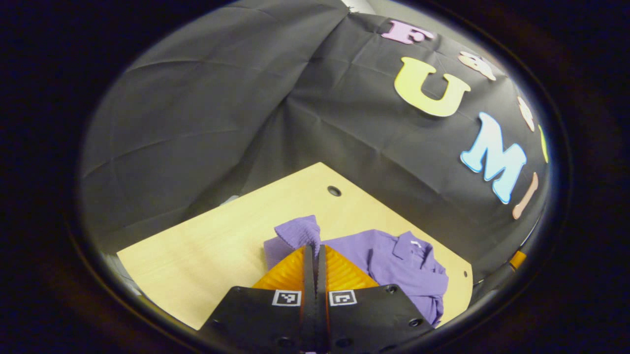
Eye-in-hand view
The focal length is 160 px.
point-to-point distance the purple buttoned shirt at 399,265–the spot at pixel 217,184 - 101.5 centimeters.
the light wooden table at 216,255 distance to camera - 21.1 centimeters.
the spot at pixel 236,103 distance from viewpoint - 61.7 centimeters.
